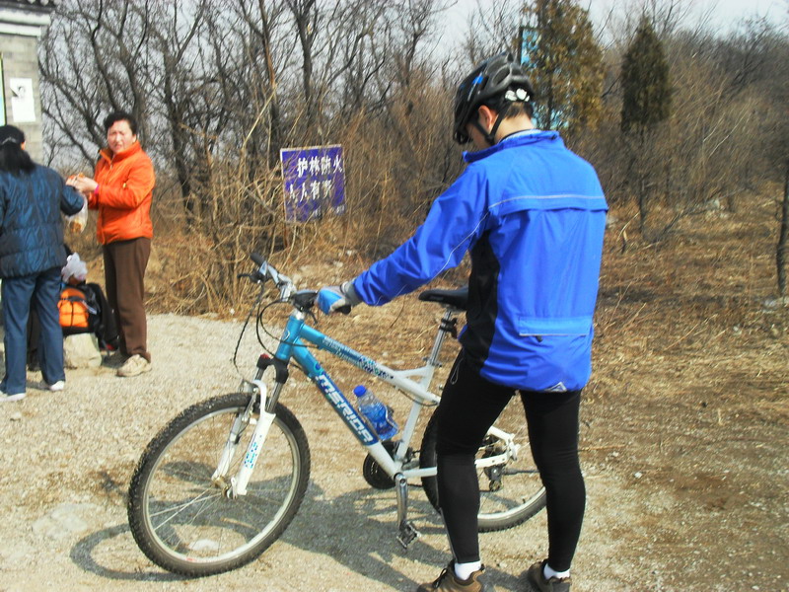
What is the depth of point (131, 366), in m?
5.933
